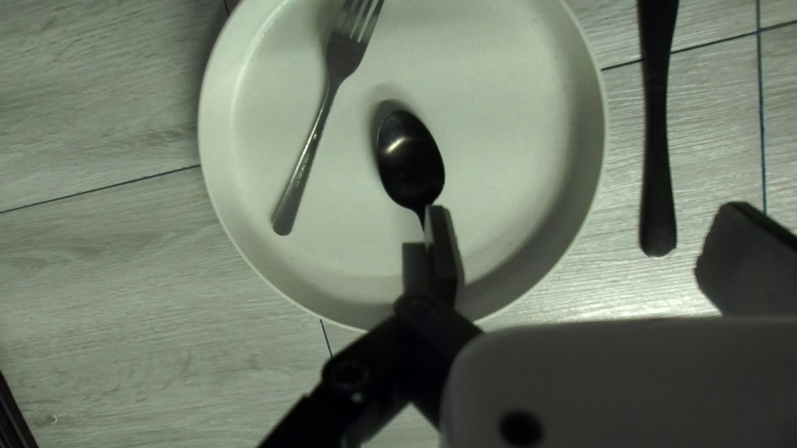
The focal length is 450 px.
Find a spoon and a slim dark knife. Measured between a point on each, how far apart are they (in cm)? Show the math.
Spoon: pixel (408, 154), depth ~ 28.7 cm
Slim dark knife: pixel (660, 207), depth ~ 29.0 cm
Difference across the image ~ 16.7 cm
Depth difference = 29.0 - 28.7 = 0.3 cm
Total distance = sqrt(difference across the image**2 + depth difference**2) = sqrt(16.7**2 + 0.3**2) = 16.7 cm
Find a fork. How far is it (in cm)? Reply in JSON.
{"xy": [347, 44], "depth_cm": 27.0}
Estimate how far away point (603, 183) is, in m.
0.291
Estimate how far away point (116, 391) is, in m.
0.378
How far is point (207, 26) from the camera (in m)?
0.290
